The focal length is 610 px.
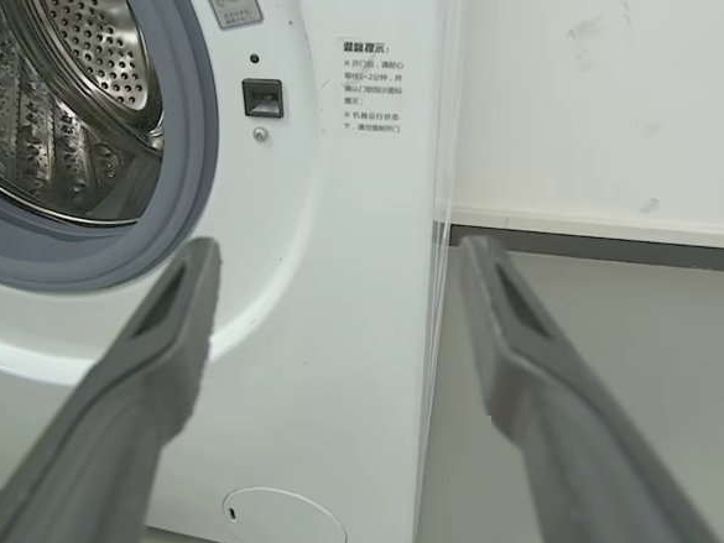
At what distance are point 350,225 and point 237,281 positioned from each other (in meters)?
0.11

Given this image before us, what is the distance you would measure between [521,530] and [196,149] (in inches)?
20.39

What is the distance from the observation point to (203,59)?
0.33 m

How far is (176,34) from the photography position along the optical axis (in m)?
0.32

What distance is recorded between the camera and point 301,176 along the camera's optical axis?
35.4cm

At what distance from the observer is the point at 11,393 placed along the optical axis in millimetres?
522

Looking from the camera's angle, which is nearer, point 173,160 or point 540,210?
point 173,160

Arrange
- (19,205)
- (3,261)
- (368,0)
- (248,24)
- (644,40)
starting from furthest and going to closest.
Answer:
(644,40), (19,205), (3,261), (248,24), (368,0)

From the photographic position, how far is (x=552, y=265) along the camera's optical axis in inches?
39.65

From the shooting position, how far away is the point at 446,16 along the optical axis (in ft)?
0.91

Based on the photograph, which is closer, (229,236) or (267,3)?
(267,3)

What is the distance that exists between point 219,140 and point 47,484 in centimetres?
31.2

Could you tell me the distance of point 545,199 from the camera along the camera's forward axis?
3.169ft

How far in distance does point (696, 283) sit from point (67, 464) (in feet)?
3.41

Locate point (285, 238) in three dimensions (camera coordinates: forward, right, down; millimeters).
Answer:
(382, -49, -22)

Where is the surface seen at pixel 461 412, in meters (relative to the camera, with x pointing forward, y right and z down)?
(0.767, 0.119, 0.171)

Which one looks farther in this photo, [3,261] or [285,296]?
[3,261]

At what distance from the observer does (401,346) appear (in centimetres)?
39.9

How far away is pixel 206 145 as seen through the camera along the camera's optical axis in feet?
1.18

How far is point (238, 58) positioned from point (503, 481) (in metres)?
0.56

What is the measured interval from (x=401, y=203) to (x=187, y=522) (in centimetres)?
42.9

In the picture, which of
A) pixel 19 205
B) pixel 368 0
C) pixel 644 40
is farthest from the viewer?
pixel 644 40

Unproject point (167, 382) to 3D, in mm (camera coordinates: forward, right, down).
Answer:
(83, -26, 15)
